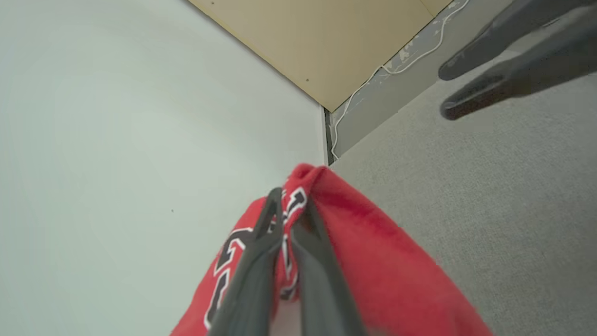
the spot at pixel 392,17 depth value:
117.4 centimetres
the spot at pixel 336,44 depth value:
124.6 centimetres
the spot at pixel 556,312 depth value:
21.7 centimetres
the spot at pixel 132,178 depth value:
58.9 centimetres
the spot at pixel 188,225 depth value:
61.2 centimetres
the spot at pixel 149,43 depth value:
87.3 centimetres
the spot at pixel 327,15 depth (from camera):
116.8 centimetres
